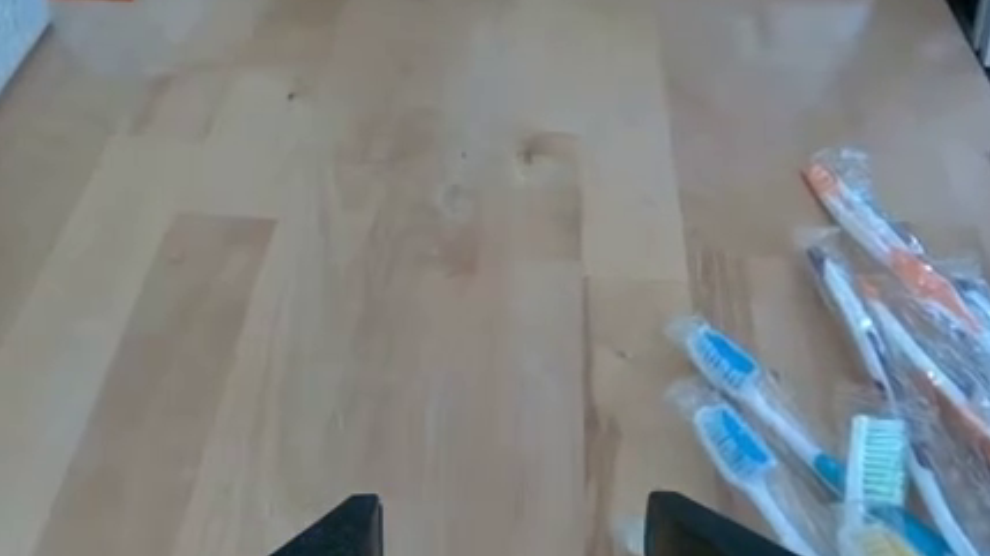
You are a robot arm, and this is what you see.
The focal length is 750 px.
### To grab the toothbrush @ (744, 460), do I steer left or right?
Right.

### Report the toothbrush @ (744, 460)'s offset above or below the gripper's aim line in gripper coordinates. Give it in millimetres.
Down: 53 mm.

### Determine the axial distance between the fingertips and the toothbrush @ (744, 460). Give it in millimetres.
131 mm.

